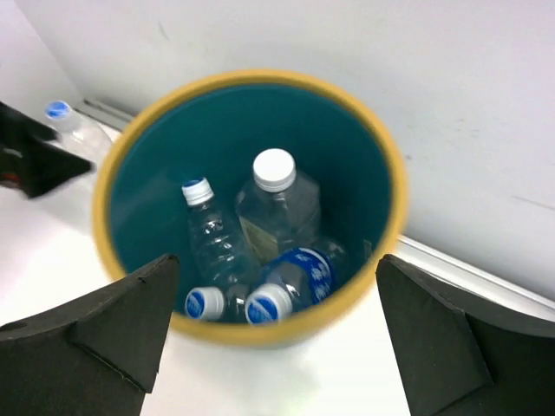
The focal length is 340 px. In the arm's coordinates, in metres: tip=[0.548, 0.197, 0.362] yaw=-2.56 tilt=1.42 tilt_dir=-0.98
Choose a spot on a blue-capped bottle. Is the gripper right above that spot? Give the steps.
Blue-capped bottle: at (303, 276)
Where the gripper would land: (286, 315)
Gap right in the image ≈ 0.012 m
Gap up in the image ≈ 0.047 m
Image right, in the arm's axes = (cos(yaw), sin(yaw)) = (cos(-2.56), sin(-2.56)) = (-0.836, -0.549)
Image up, in the arm's axes = (-sin(yaw), cos(yaw)) = (0.549, -0.836)
Move = gap right · image right + gap up · image up = 0.012 · (-0.836, -0.549) + 0.047 · (0.549, -0.836) = (0.016, -0.046) m
Target = tip + move = (0.548, 0.197) + (0.016, -0.046) = (0.564, 0.151) m
Length of the move = √(0.016² + (-0.046)²) = 0.049 m
Lined up (within 0.02 m)? 0.049 ≥ 0.02, so no
